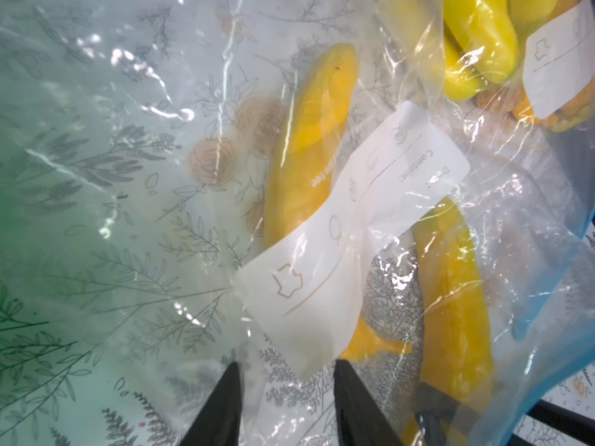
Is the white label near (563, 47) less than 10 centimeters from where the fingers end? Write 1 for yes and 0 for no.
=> 0
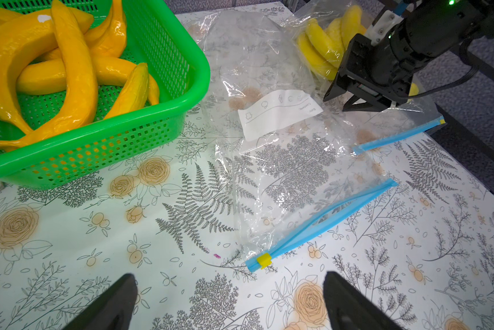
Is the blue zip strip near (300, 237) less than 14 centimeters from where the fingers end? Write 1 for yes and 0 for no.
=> 0
